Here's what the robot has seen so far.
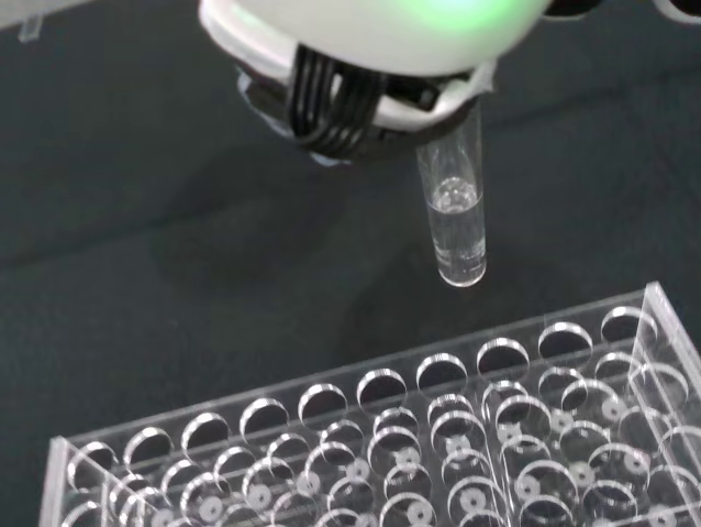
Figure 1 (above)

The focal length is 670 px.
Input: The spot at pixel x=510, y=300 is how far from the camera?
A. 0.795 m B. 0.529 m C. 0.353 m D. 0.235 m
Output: C
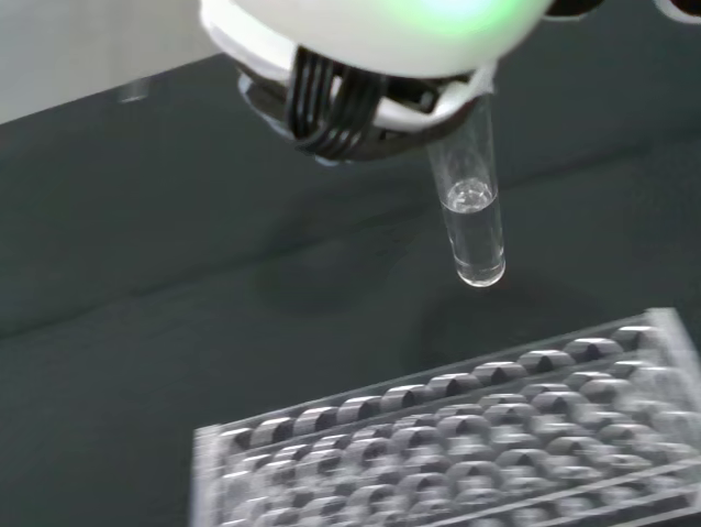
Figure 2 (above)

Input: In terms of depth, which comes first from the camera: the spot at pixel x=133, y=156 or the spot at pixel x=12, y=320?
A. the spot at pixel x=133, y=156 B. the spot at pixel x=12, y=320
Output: B
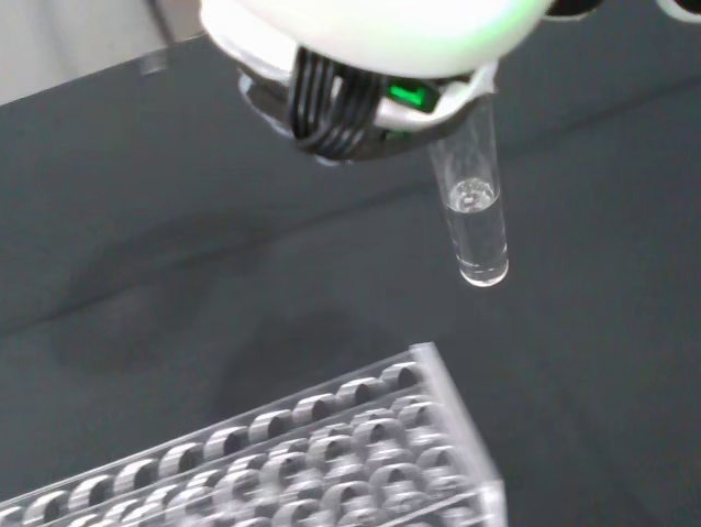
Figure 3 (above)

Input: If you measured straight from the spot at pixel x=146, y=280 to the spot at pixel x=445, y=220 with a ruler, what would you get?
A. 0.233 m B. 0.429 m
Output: A
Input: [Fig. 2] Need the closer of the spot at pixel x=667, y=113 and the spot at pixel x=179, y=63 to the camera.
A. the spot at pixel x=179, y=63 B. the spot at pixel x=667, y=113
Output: B
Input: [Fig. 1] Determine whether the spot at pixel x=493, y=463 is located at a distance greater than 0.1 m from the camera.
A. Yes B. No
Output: A
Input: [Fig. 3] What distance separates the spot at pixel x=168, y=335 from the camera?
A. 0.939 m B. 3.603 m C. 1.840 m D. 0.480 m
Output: D
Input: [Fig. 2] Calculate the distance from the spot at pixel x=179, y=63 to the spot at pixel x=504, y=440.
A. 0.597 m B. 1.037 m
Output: A
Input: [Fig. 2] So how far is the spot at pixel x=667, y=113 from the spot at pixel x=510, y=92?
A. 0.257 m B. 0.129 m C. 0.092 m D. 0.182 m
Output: B
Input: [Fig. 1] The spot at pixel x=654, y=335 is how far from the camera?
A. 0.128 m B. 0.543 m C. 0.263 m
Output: C
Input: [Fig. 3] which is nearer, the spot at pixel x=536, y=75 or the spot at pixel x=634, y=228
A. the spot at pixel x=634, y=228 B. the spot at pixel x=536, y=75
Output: A
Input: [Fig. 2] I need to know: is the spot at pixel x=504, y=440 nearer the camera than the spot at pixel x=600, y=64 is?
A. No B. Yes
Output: B
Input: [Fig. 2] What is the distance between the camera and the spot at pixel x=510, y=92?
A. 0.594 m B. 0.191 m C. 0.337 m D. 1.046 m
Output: A
